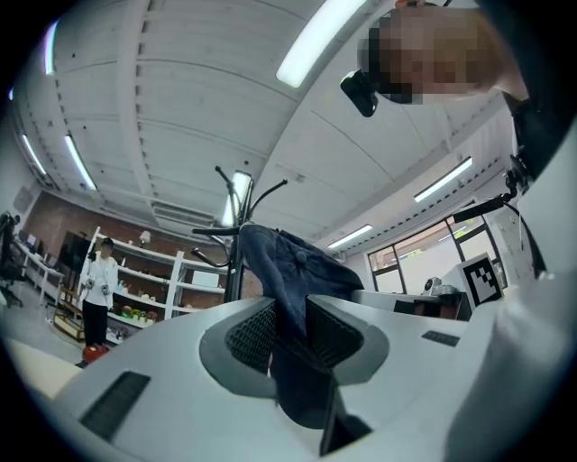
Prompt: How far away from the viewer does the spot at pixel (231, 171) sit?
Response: Somewhere near 178.8 cm.

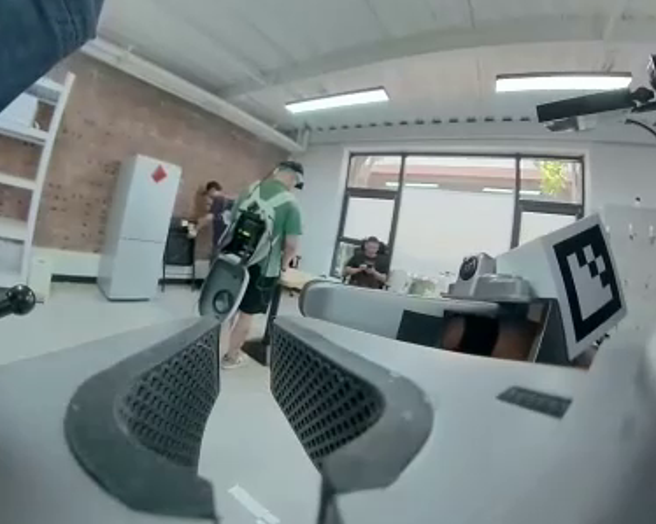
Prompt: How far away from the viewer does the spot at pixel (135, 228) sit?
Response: Somewhere near 209.6 cm.

